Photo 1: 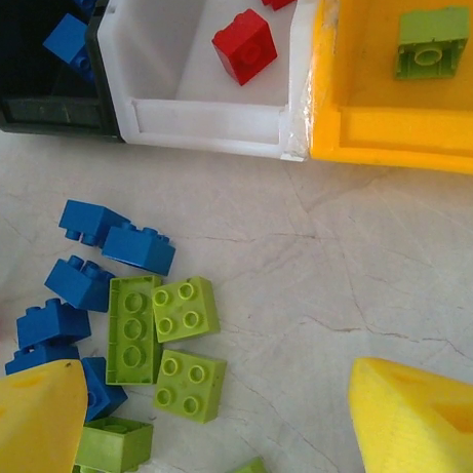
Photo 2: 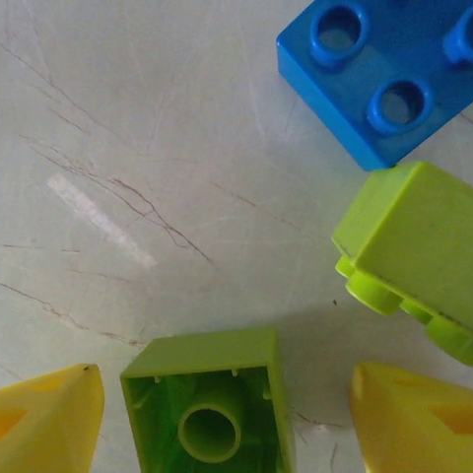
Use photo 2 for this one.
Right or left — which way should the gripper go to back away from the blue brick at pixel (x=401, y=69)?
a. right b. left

b.

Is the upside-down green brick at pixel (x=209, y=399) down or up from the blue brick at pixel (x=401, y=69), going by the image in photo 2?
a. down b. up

a.

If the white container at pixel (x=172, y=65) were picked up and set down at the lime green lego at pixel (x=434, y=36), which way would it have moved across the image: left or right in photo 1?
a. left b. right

b.

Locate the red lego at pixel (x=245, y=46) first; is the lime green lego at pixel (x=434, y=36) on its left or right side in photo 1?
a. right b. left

a.

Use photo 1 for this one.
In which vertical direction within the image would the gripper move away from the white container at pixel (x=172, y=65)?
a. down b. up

a.

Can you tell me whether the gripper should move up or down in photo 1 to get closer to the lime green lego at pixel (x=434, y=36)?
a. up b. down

a.

